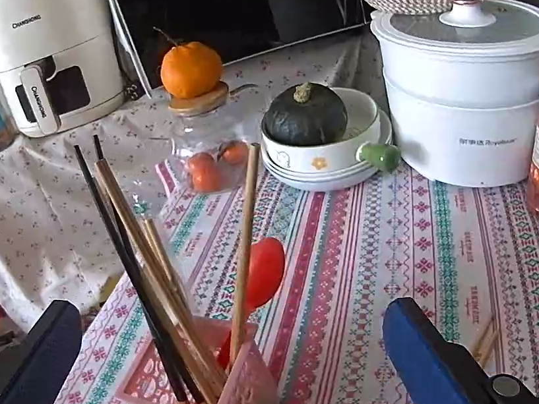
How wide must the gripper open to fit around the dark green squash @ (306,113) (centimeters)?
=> About 10.4 cm across.
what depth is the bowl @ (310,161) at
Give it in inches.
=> The depth is 17.9 in.
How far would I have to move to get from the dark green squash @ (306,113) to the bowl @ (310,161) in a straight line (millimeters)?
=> 57 mm or so.
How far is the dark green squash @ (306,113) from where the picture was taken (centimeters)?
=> Close to 46.4 cm.
